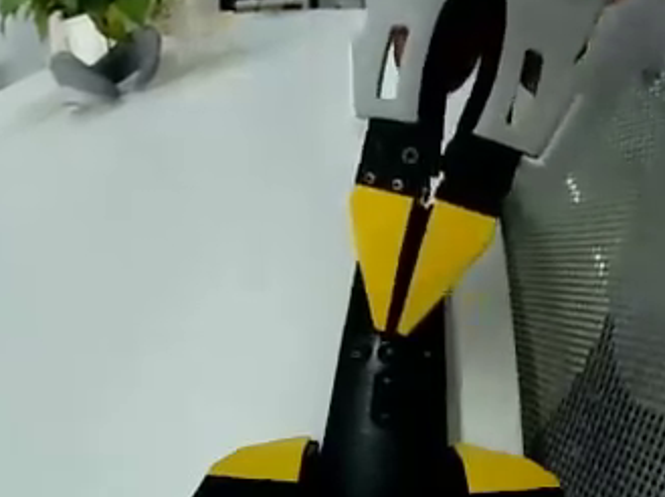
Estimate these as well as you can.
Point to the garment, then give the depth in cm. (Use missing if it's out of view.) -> missing
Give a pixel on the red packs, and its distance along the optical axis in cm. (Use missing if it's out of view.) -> missing
